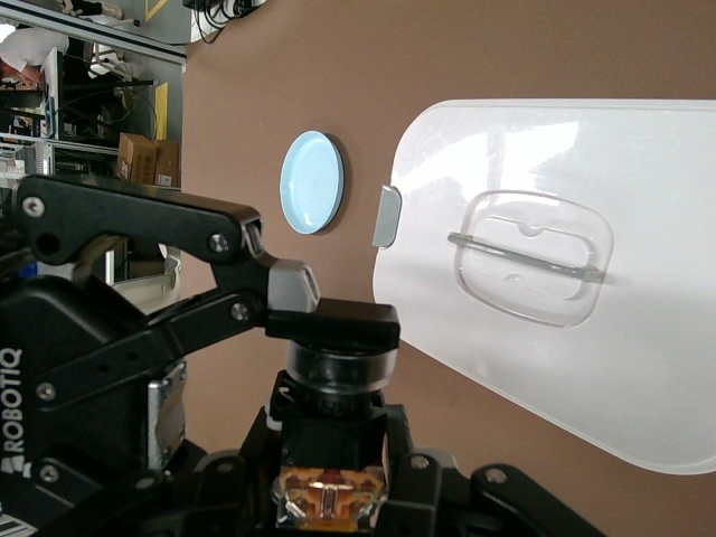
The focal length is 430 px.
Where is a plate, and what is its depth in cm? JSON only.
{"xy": [311, 173], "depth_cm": 76.8}
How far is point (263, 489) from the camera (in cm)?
12.8
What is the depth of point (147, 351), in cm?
11.9
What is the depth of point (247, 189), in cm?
97.3
